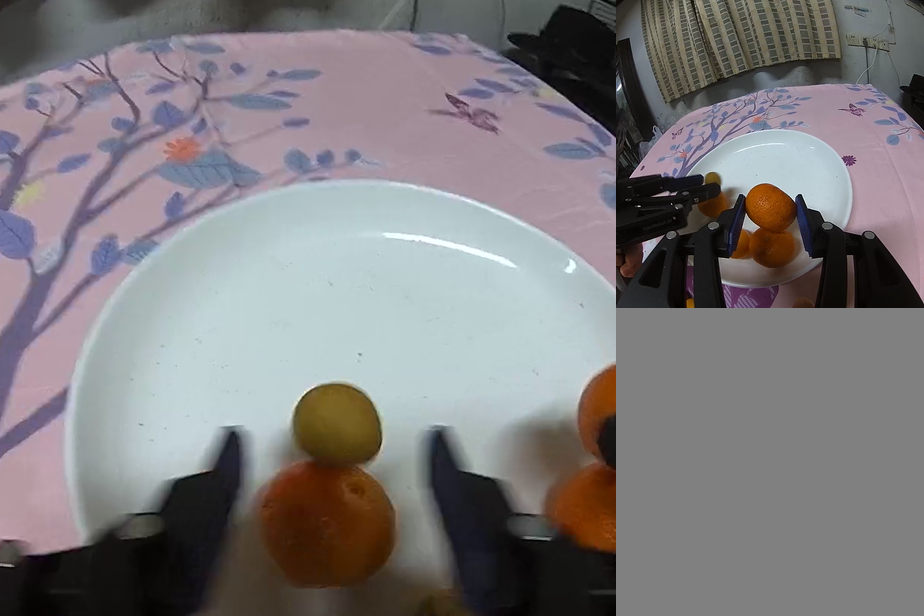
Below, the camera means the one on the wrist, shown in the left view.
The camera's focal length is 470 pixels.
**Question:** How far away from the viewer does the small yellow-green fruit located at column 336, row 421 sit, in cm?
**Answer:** 12.0 centimeters.

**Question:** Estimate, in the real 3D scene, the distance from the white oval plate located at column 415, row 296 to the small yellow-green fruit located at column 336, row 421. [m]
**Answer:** 0.123 meters.

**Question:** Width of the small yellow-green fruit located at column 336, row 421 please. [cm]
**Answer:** 2.4 centimeters.

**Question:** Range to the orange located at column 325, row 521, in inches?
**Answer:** 4.8 inches.

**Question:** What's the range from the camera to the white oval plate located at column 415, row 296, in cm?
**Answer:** 23.0 centimeters.

